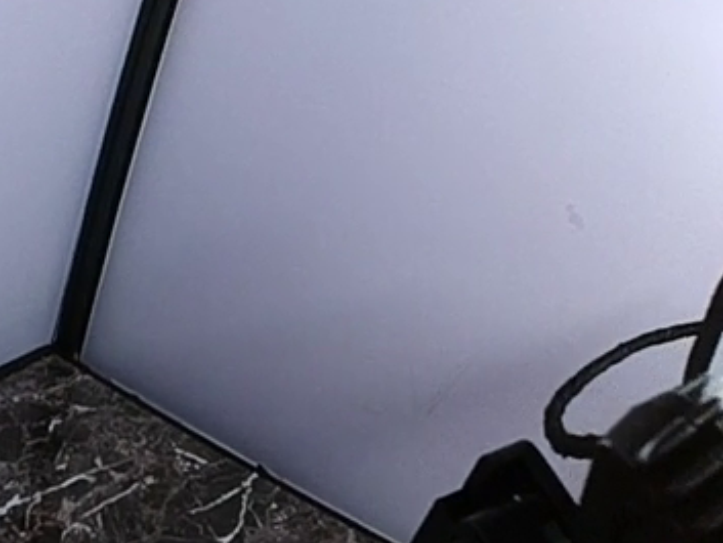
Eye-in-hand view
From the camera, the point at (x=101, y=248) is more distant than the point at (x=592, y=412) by 12.9 cm.
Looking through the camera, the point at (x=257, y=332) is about 81.0 cm away.
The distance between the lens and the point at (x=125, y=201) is 83.1 cm.
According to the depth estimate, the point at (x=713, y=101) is 62.2 cm from the camera.
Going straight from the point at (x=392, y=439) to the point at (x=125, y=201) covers 43.0 cm.
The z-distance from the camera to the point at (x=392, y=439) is 78.5 cm.
